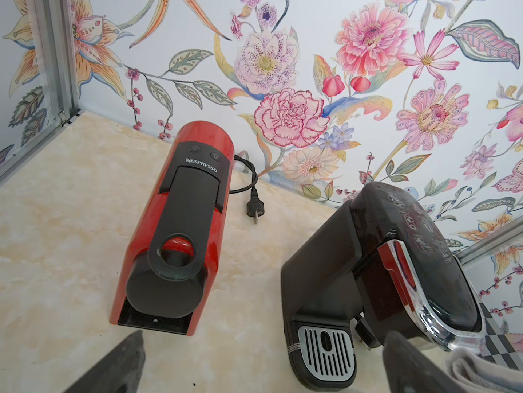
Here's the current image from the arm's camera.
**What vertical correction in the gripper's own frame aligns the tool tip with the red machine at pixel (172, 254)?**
2.7 centimeters down

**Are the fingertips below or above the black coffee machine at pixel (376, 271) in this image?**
below

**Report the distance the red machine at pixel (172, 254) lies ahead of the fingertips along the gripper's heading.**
9.3 centimeters

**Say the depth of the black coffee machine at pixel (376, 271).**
27.9 centimeters

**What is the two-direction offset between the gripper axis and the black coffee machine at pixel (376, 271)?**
12.7 centimeters to the right; 9.7 centimeters down

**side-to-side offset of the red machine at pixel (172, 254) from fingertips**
7.2 centimeters to the left

